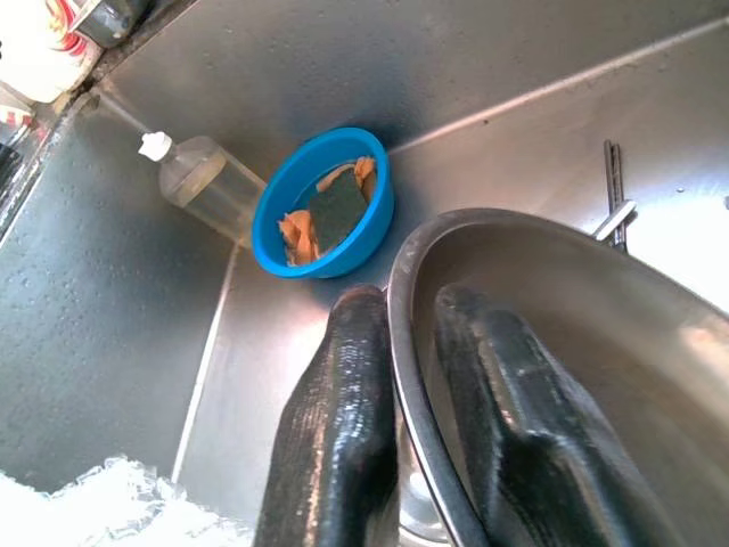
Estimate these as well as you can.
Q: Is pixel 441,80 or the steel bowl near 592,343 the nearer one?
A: the steel bowl near 592,343
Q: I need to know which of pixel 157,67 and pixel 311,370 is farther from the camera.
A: pixel 157,67
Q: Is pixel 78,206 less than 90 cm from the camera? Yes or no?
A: yes
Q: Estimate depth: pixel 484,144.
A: 42.9 cm
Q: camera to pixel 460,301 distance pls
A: 8.5 cm
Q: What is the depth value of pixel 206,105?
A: 46.9 cm
